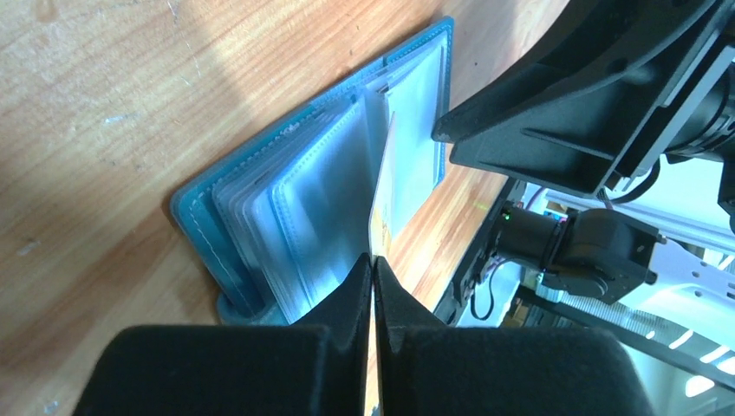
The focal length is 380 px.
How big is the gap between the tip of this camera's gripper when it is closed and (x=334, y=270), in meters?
0.016

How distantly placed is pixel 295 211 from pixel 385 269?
0.113 ft

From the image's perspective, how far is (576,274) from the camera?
1.172 feet

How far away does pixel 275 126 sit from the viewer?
122mm

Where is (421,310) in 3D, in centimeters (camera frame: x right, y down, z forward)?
(1.1, 2.3, 8.8)

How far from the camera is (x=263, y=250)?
0.114 meters

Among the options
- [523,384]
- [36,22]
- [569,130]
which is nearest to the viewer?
[523,384]

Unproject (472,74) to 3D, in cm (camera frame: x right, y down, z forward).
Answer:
(6.5, -9.1, 24.7)

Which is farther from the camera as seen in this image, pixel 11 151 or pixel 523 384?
pixel 11 151

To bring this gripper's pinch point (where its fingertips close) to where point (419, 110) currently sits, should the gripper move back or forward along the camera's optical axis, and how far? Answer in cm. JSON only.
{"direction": "forward", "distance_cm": 3.3}

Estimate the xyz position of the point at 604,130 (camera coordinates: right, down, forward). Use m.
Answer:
(0.115, -0.041, 0.185)

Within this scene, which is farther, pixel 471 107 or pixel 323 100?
pixel 471 107

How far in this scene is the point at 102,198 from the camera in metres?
0.087

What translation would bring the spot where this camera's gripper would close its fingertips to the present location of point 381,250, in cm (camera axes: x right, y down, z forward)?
(0.4, -0.3, 0.3)

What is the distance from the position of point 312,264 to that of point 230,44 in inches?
2.98

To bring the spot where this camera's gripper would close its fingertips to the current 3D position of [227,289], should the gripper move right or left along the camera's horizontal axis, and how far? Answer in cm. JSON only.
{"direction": "left", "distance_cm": 4.7}

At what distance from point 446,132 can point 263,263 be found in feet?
0.425

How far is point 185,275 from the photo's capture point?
0.373 ft

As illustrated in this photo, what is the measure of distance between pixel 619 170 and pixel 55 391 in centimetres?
24.0

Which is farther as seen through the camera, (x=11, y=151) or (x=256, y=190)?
(x=256, y=190)

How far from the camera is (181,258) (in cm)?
11.1

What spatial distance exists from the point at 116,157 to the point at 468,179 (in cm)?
26.6

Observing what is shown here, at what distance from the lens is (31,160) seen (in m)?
0.074

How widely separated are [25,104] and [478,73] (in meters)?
0.241

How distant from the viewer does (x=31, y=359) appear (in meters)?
0.086

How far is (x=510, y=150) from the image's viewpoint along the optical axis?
7.26 inches

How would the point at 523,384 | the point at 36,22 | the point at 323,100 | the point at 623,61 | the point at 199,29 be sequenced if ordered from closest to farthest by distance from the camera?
the point at 523,384, the point at 36,22, the point at 199,29, the point at 323,100, the point at 623,61
